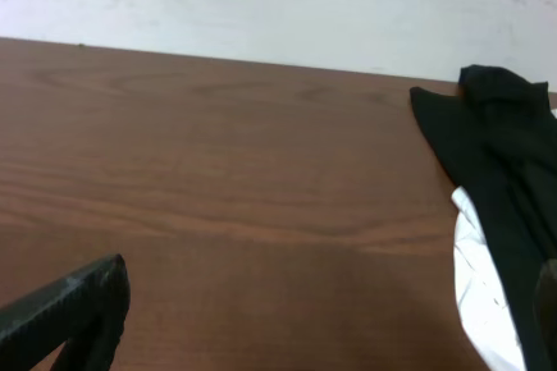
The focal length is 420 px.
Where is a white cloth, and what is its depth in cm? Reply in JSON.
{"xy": [487, 324], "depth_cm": 27.7}
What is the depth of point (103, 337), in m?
0.086
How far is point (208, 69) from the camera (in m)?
0.563
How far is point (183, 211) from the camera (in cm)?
33.9
